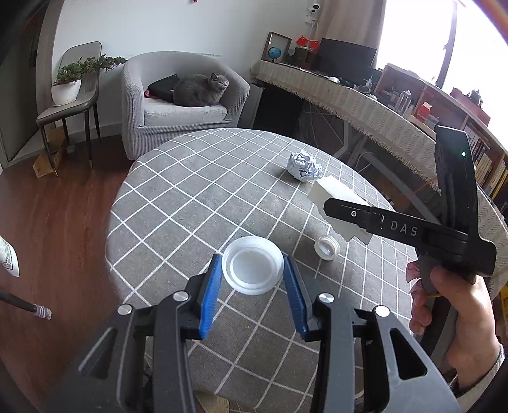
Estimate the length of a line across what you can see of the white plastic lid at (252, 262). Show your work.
Real size ≈ 4.0 cm
Edges: (252, 235), (252, 295)
Size in pixels = 295 - 235 = 60 px
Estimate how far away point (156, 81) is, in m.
0.97
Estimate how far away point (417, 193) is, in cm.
76.6
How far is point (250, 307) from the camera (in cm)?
14.8
